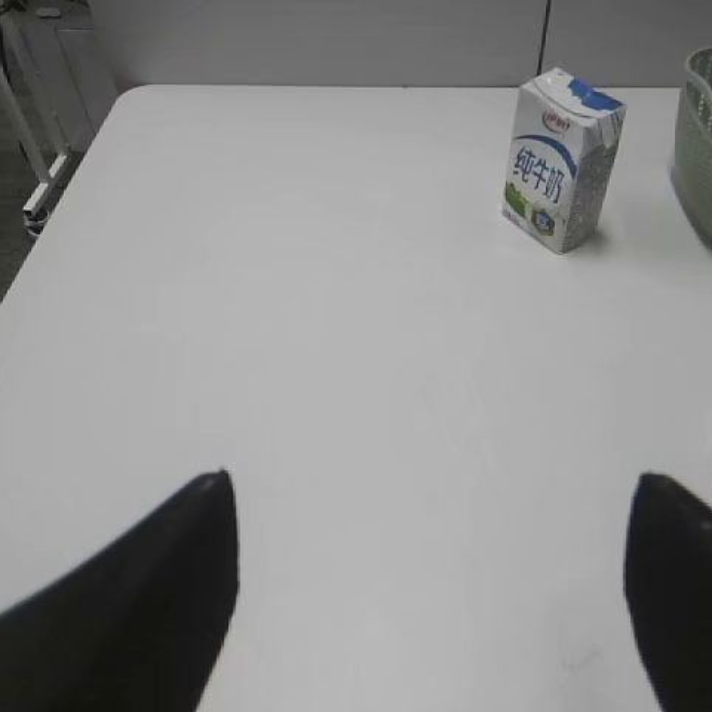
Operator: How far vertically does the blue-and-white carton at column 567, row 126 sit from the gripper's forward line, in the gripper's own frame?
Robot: 3.4 centimetres up
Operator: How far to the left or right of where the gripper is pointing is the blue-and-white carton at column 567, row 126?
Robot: 9.0 centimetres to the right
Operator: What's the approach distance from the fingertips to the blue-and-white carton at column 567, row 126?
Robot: 37.7 centimetres
